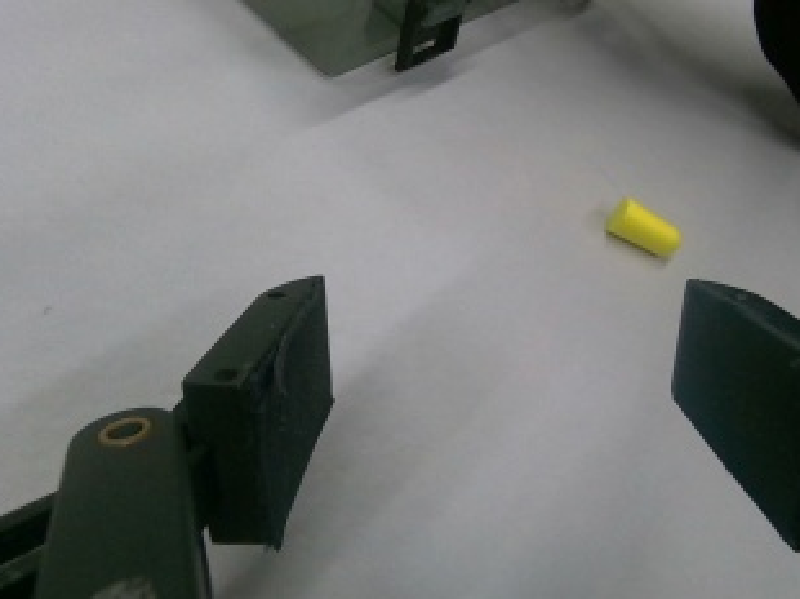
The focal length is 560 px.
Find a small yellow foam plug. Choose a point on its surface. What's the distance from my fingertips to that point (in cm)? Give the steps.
Where the fingertips would meet: pixel (496, 320), depth ≈ 11.2 cm
Small yellow foam plug: pixel (633, 225), depth ≈ 18.6 cm
Ahead = object depth - fingertip depth = 18.6 - 11.2 = 7.4 cm
Right of the fingertips ≈ 5.2 cm
Down from the fingertips ≈ -3.0 cm
Distance = sqrt(ahead^2 + right^2 + down^2) = sqrt(7.4^2 + 5.2^2 + (-3.0)^2) = 9.5 cm
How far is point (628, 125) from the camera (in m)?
0.231
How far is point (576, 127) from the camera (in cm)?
21.8
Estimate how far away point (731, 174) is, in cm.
24.0
